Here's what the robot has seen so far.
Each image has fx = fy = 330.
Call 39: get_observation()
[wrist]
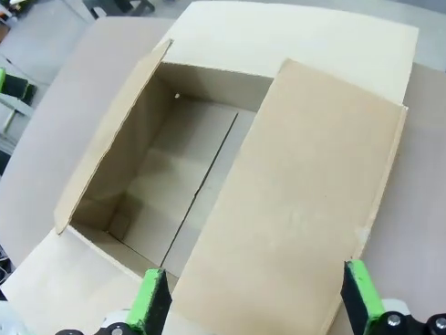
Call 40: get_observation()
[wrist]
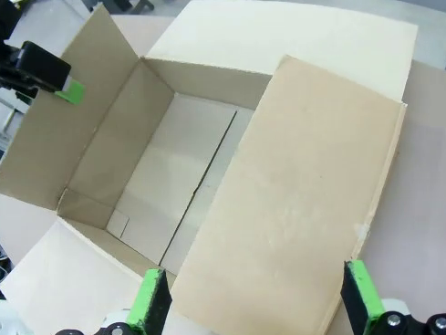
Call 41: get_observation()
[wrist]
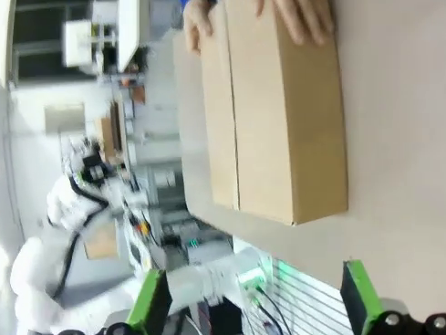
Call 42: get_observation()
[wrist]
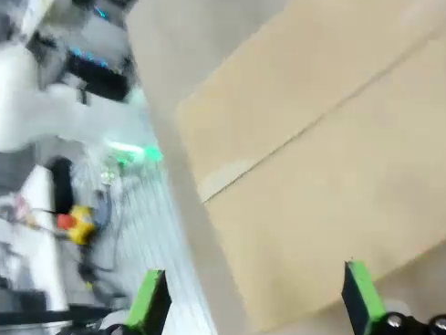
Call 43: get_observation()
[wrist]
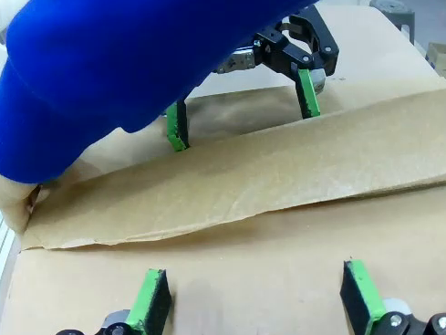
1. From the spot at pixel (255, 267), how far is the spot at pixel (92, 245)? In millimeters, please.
106 millimetres.
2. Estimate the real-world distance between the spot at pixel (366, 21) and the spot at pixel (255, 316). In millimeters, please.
589 millimetres.
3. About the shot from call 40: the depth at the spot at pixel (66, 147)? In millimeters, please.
365 millimetres.
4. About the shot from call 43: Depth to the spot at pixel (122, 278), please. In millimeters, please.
164 millimetres.
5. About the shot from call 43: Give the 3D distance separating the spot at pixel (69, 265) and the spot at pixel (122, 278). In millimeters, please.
38 millimetres.
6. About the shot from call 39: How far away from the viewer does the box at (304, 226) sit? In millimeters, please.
221 millimetres.
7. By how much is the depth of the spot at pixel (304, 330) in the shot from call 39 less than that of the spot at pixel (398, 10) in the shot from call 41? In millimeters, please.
137 millimetres.
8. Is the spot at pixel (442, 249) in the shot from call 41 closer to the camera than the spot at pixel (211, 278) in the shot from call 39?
No.
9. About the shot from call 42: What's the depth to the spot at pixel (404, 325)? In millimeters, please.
85 millimetres.
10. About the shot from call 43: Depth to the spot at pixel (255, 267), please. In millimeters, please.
153 millimetres.
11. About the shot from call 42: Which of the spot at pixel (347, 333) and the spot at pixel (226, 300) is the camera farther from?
The spot at pixel (226, 300).
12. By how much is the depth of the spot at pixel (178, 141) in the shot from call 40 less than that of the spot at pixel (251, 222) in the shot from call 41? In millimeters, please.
366 millimetres.
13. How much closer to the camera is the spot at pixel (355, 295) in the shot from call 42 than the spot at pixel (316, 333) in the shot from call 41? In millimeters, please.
490 millimetres.
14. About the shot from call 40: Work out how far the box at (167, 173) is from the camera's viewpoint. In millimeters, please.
458 millimetres.
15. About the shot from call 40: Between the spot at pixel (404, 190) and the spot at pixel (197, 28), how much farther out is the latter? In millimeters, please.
100 millimetres.
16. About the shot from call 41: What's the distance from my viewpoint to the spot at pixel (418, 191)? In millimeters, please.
354 millimetres.
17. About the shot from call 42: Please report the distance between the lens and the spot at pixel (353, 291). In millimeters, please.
116 millimetres.
